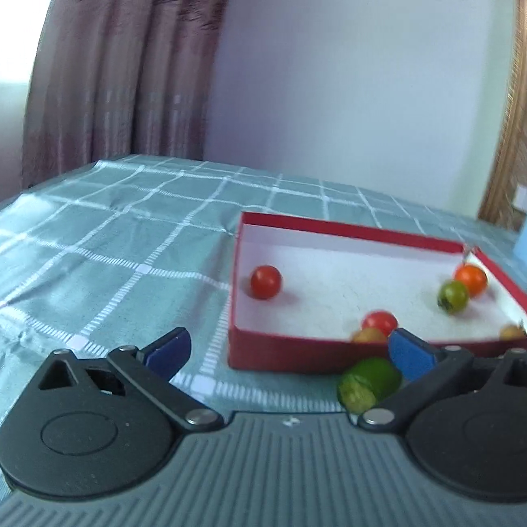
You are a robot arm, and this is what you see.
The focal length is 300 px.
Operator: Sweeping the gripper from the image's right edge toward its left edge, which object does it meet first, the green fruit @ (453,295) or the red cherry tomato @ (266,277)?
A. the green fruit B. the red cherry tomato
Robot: A
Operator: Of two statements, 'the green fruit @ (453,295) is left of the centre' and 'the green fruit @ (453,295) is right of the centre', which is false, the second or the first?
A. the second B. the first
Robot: B
